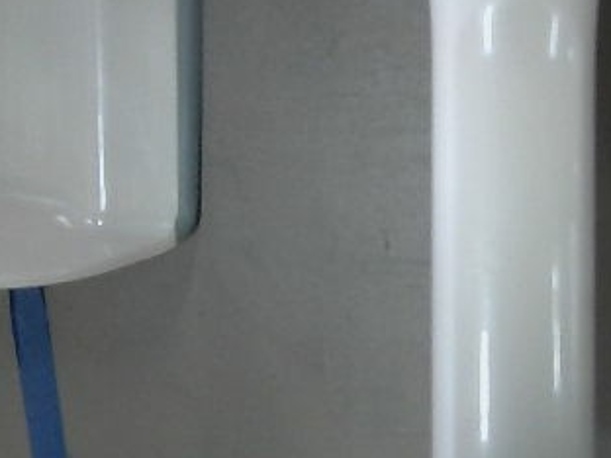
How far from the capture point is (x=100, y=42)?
0.664 feet

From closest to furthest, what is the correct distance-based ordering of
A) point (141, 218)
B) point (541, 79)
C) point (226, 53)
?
1. point (541, 79)
2. point (226, 53)
3. point (141, 218)

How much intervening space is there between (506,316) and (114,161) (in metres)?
0.111

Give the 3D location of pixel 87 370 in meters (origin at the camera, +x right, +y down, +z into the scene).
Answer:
(-0.051, 0.034, 0.227)

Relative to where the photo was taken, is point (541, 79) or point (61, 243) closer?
point (541, 79)

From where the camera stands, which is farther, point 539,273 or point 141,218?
point 141,218

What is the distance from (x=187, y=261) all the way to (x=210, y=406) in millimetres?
35

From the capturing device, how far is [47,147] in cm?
21.5

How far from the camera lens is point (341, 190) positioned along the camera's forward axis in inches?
7.44

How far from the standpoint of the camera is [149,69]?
0.656ft

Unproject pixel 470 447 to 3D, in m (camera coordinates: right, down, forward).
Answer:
(0.024, 0.032, 0.130)

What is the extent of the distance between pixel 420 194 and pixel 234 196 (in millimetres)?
41

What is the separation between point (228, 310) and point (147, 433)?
0.041 meters

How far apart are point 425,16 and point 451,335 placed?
0.231 feet

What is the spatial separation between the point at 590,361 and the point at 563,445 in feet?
0.043

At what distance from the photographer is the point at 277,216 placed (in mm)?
196

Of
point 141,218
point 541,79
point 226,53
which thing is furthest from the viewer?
point 141,218

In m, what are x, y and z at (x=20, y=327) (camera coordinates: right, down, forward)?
(-0.068, 0.024, 0.233)

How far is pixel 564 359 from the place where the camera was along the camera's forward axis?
0.419ft

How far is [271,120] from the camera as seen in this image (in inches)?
7.47

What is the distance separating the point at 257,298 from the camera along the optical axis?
8.01 inches

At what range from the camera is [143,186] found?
208mm

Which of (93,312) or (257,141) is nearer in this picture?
(257,141)
